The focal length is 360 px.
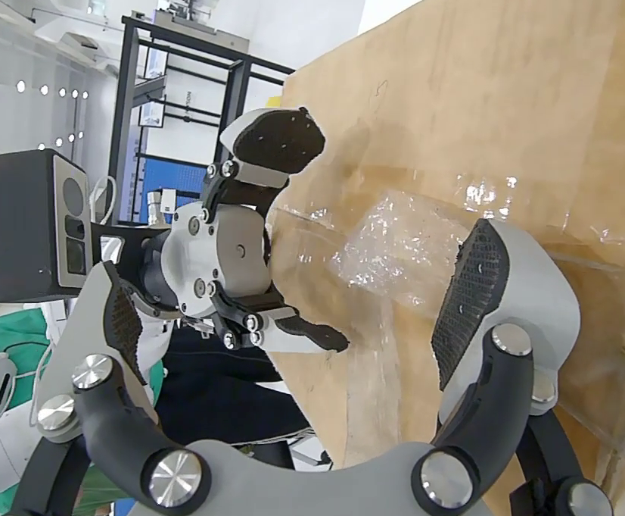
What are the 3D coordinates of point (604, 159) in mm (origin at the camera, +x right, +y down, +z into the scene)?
(76, -25, 87)

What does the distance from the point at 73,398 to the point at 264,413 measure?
1106 mm

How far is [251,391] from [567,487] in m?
1.109

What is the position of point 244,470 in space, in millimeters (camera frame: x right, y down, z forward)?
(-12, 36, 63)

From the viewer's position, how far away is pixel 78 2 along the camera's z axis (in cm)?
439.6

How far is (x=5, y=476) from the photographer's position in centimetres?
47.3

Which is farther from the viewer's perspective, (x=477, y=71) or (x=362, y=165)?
(x=362, y=165)

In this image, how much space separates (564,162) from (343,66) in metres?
0.172

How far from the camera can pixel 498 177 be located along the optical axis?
0.387 ft

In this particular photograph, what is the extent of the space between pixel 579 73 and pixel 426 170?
0.066 m

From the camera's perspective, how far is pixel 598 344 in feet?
0.293

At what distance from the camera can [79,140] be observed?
5095mm

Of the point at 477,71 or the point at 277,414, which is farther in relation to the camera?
the point at 277,414

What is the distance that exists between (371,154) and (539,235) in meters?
0.108

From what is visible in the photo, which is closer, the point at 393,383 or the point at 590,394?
the point at 590,394

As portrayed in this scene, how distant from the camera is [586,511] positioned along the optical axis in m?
0.062

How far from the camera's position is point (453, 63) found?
0.444ft

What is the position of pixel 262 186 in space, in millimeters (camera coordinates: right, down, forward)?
(-34, -43, 222)

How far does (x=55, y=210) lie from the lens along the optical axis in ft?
0.518

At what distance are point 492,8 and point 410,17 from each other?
53 mm

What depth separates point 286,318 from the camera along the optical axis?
0.203 meters

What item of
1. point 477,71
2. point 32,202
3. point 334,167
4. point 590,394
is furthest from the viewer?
point 334,167

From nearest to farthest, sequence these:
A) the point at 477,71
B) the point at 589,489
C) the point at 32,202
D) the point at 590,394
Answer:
the point at 589,489, the point at 590,394, the point at 477,71, the point at 32,202
